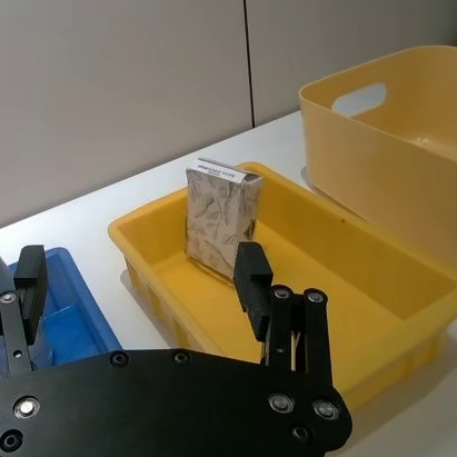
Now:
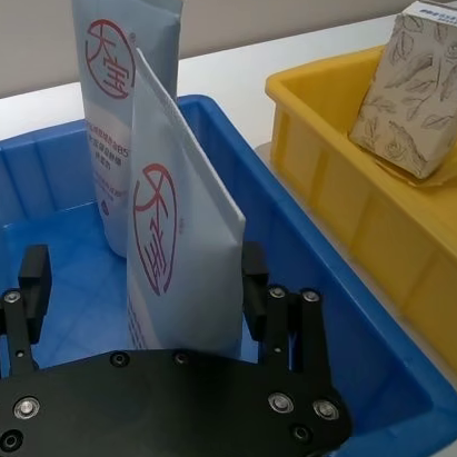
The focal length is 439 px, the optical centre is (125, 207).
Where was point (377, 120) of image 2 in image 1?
[198, 240]
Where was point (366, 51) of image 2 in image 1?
[181, 190]
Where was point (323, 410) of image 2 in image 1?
on the gripper
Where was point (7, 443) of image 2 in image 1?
on the gripper
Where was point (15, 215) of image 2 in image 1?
out of view
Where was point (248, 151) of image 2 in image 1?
[87, 291]
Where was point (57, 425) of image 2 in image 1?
on the gripper
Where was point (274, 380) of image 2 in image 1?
on the gripper
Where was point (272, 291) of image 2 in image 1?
on the gripper
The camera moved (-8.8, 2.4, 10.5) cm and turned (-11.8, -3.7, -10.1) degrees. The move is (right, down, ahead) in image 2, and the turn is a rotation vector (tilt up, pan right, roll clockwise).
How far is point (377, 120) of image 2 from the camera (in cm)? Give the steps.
Match in image 1: (198, 240)
Lens distortion: small
Corrected for the turn = (198, 240) rotated by (11.8, 3.7, 10.1) degrees = (229, 165)
Shift in x = 229 - 377 = -148 px
Pixels from centre = 229 - 125 = 104 px
Depth = (focal length · move right - pixels from centre · move ahead) / shift = (439 · (-8.8) - 104 · 10.5) / (-148) = (-3863.2 - 1092) / (-148) = -4955.2 / (-148) = 33.5 cm
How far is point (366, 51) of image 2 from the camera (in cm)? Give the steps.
Match in image 1: (181, 190)
Lens distortion: small
Corrected for the turn = (181, 190) rotated by (11.8, 3.7, 10.1) degrees = (222, 110)
Shift in x = 222 - 366 = -144 px
Pixels from centre = 222 - 125 = 97 px
Depth = (focal length · move right - pixels from centre · move ahead) / shift = (439 · (-8.8) - 97 · 10.5) / (-144) = (-3863.2 - 1018.5) / (-144) = -4881.7 / (-144) = 33.9 cm
